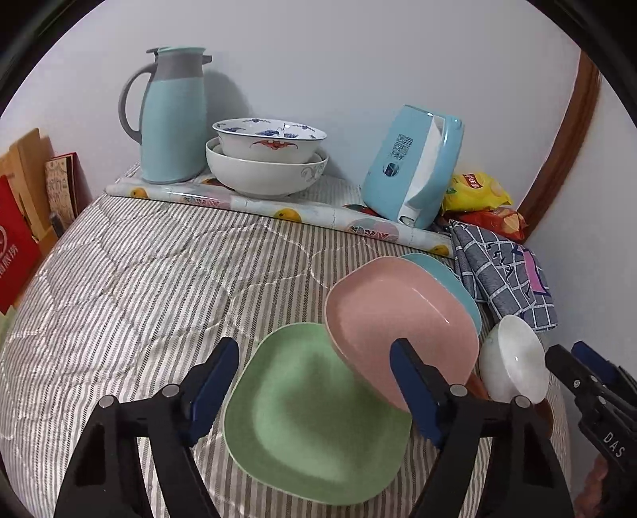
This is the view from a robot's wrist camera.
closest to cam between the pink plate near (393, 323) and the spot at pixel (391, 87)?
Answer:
the pink plate near (393, 323)
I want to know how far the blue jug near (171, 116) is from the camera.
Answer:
265 millimetres
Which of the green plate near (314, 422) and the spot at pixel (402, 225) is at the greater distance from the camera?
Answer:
the spot at pixel (402, 225)
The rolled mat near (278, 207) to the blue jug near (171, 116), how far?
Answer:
233 millimetres
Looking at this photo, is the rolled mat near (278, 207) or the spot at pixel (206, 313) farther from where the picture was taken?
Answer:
the rolled mat near (278, 207)
